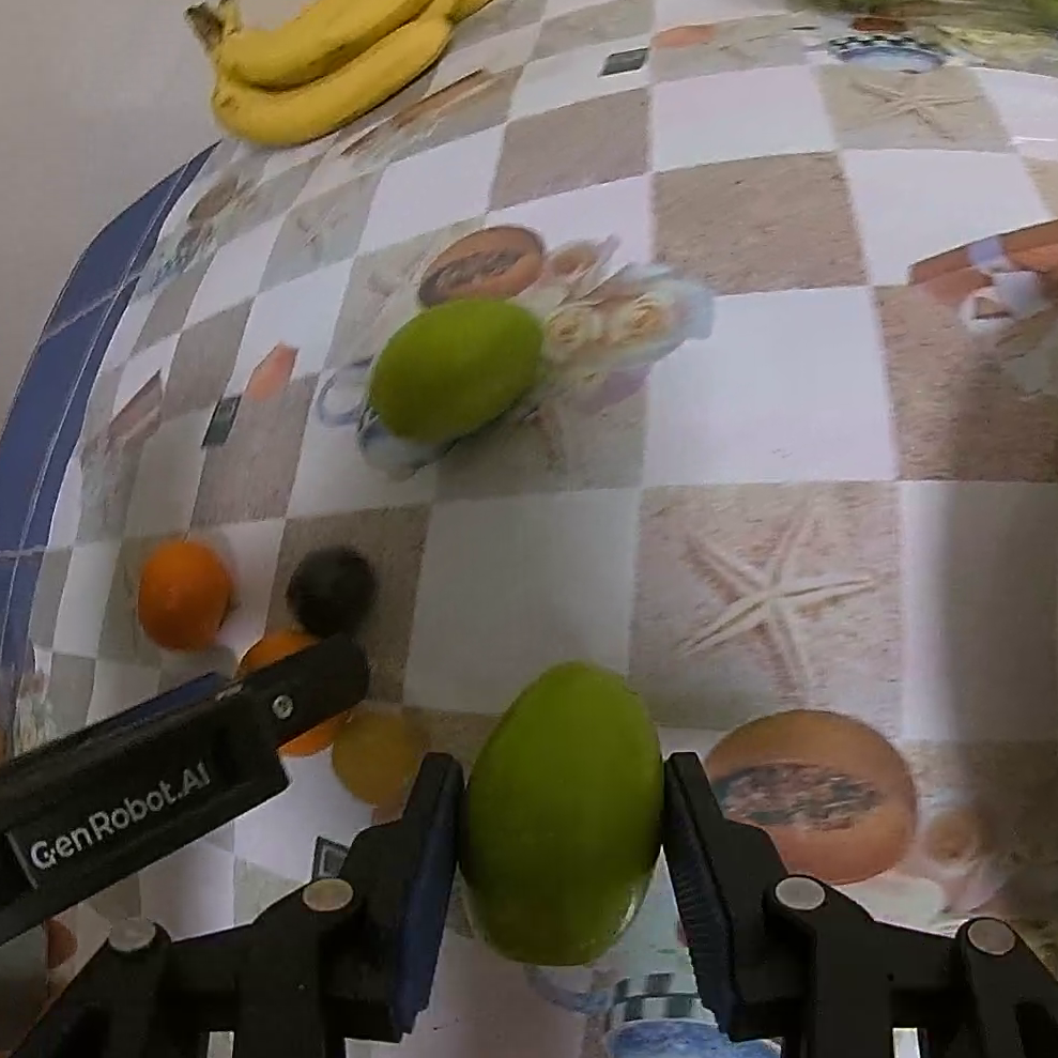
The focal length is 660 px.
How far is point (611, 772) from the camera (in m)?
0.103
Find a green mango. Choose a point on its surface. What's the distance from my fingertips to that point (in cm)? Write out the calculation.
Where the fingertips would meet: at (560, 785), depth: about 12.9 cm
Green mango: at (566, 787), depth: about 10.1 cm
Ahead = object depth - fingertip depth = 10.1 - 12.9 = -2.8 cm
Right of the fingertips: about 0.1 cm
Down from the fingertips: about -0.8 cm
Straight-line distance = sqrt(ahead^2 + right^2 + down^2) = sqrt((-2.8)^2 + 0.1^2 + (-0.8)^2) = 2.9 cm
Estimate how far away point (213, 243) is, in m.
0.320
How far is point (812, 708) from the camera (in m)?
0.137
